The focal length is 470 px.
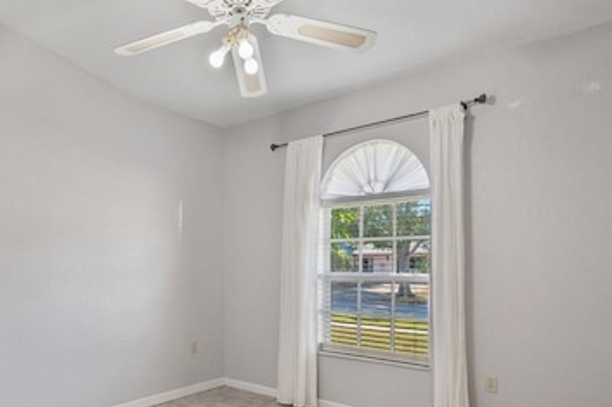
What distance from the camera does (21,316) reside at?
9.97 ft

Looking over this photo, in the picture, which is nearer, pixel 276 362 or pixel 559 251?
pixel 559 251

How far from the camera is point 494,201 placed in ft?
11.9

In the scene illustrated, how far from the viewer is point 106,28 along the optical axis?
10.8ft

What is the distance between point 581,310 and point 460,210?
0.97 meters

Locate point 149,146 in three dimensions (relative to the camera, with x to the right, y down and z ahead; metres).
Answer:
(-1.48, -0.53, 4.30)

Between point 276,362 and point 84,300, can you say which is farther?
point 276,362

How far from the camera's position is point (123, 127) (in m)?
4.06

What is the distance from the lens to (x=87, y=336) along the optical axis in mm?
3480

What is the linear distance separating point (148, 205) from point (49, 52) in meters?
1.47

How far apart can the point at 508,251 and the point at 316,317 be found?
1608 mm

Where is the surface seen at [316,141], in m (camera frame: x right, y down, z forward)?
(0.05, -0.53, 4.41)

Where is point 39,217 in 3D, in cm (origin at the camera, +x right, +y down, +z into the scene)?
(-203, 9, 326)

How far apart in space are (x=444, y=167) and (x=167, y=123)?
2.52 meters

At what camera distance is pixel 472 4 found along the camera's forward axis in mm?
3202

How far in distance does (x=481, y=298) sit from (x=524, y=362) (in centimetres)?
50

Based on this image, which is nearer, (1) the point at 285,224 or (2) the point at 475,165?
(2) the point at 475,165

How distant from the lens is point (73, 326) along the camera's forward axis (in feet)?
11.1

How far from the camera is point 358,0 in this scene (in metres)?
3.10

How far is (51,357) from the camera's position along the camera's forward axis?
3.18m

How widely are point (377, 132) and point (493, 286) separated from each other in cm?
154
